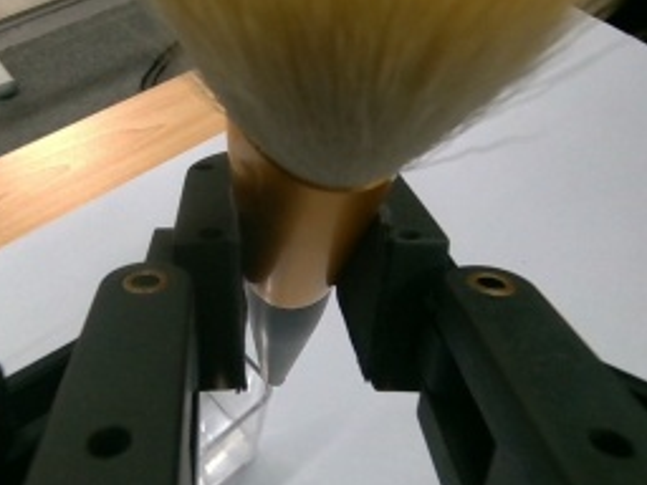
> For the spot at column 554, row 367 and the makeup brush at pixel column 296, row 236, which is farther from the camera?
That's the makeup brush at pixel column 296, row 236.
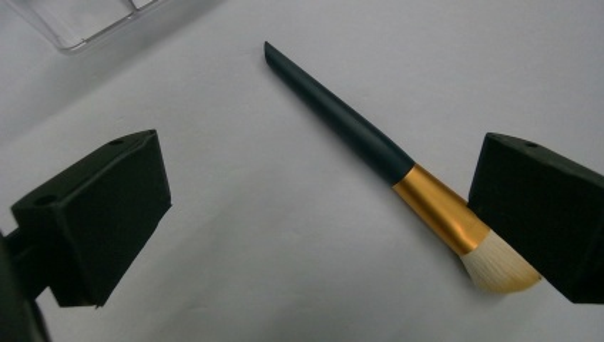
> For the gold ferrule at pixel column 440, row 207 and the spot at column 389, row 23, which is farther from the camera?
That's the spot at column 389, row 23.
